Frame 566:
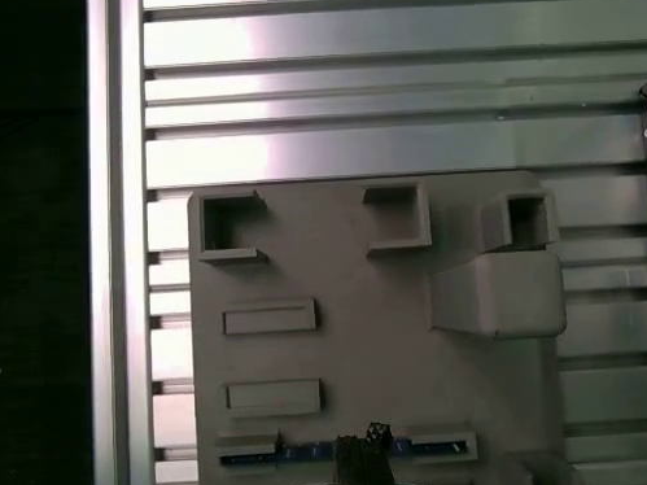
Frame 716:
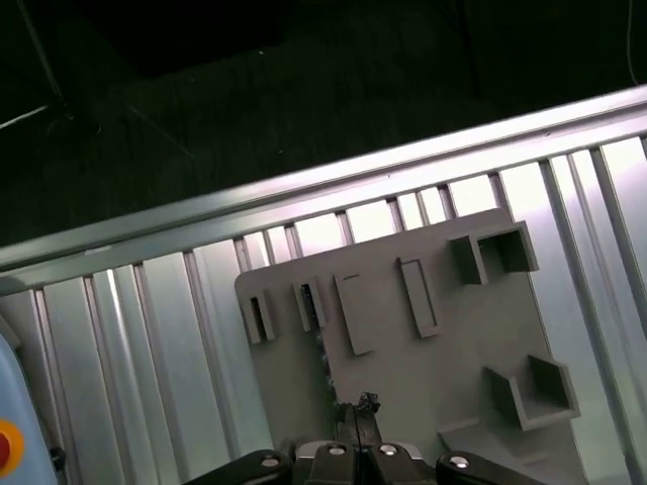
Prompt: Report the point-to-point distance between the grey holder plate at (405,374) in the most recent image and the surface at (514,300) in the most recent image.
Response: 10 cm

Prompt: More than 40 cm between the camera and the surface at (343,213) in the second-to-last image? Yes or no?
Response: No

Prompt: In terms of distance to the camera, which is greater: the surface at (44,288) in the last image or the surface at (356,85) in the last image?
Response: The surface at (356,85) in the last image

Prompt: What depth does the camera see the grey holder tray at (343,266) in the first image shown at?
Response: 31 cm

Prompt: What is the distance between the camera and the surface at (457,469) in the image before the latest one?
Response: 29 cm

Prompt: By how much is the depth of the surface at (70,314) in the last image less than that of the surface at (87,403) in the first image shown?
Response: 82 cm

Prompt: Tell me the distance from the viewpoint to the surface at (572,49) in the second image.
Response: 112 cm

